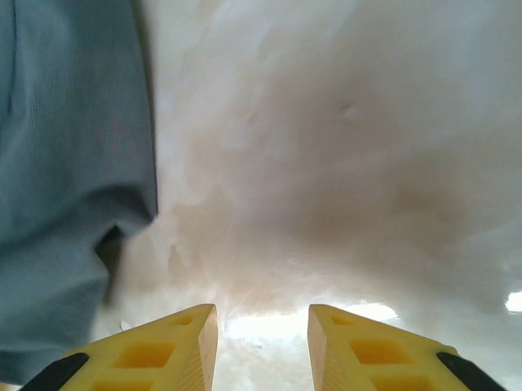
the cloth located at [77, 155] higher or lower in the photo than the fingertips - higher
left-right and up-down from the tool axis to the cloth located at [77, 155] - 3.1 in to the left, 1.2 in up
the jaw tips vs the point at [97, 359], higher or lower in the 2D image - higher
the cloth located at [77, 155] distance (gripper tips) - 4.1 in
